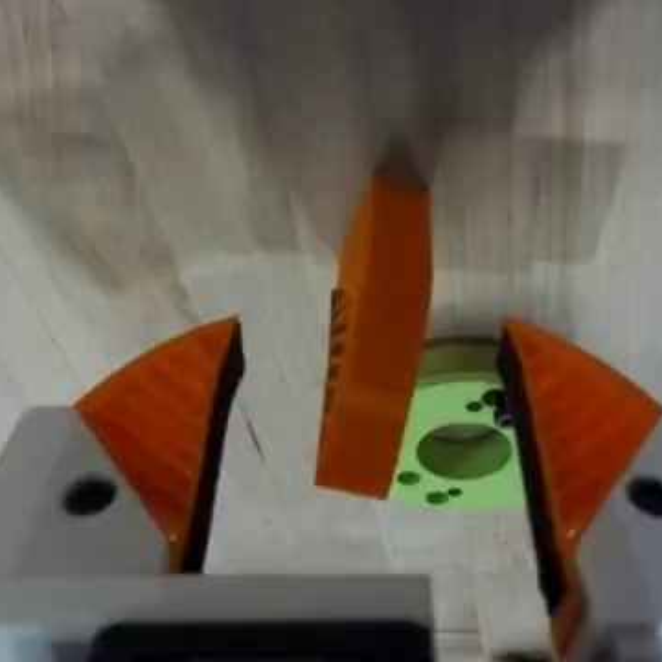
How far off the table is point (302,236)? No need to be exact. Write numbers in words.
zero inches
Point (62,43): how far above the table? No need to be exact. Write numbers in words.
zero inches
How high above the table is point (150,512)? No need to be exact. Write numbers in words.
five inches
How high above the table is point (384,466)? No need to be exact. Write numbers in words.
three inches
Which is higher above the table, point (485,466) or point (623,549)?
point (623,549)
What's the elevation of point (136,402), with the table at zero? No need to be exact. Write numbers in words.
four inches
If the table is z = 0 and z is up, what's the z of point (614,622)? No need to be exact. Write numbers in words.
six inches
